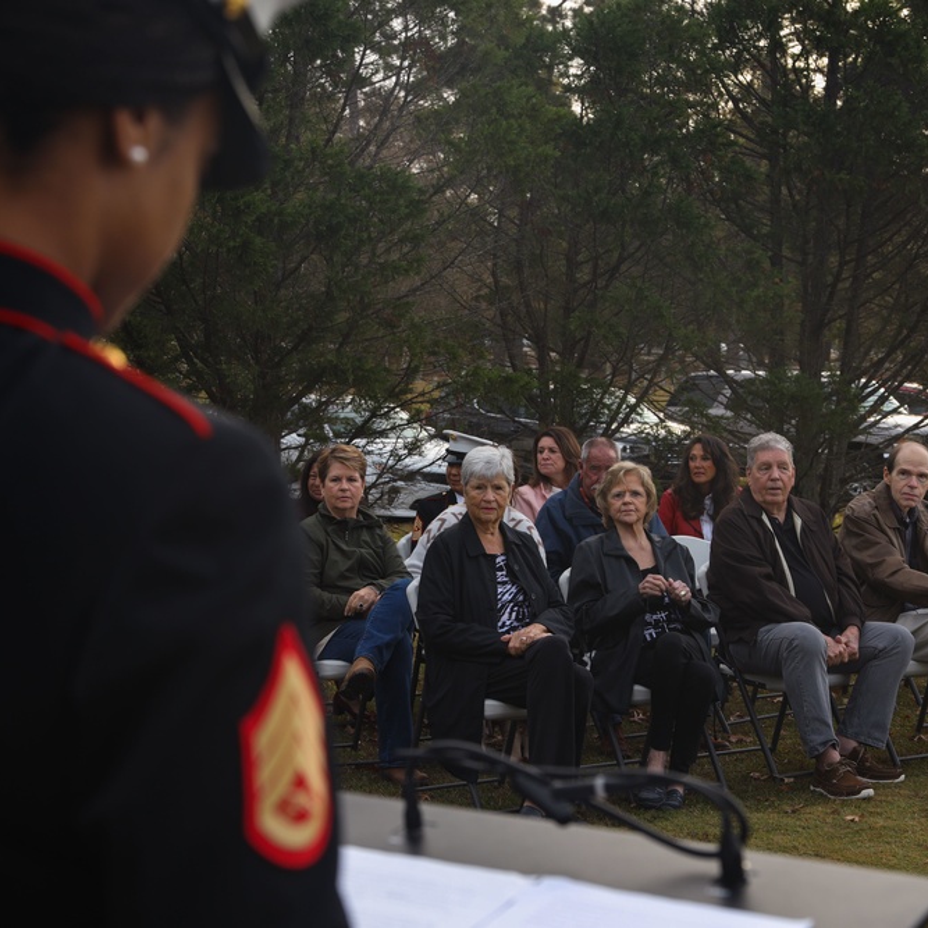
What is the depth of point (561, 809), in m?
1.34
